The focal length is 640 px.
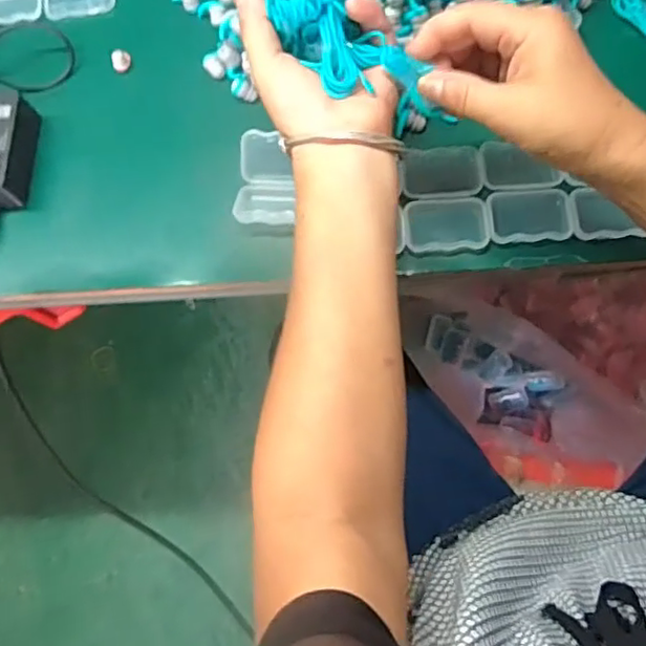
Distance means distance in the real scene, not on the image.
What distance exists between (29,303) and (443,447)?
0.373 meters

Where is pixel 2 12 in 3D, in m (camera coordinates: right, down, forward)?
(-0.254, -0.251, 0.505)

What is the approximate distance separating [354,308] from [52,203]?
26.7cm

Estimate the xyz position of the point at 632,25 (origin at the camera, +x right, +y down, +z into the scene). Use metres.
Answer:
(0.237, -0.229, 0.466)

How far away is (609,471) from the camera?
2.060 ft

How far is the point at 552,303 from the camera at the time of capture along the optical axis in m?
1.049

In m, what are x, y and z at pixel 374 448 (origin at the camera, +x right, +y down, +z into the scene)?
(0.027, 0.061, 0.328)

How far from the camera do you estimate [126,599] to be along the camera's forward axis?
43.11 inches

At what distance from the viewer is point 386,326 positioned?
0.333m

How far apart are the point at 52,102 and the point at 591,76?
0.383 meters

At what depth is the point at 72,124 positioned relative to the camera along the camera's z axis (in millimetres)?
480

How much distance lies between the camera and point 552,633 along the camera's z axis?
1.062 ft

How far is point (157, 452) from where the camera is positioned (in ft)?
3.848

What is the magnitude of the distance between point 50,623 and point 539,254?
104.6 centimetres

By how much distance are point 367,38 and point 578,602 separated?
322 millimetres

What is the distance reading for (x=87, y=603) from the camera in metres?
1.104

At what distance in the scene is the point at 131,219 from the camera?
18.17 inches
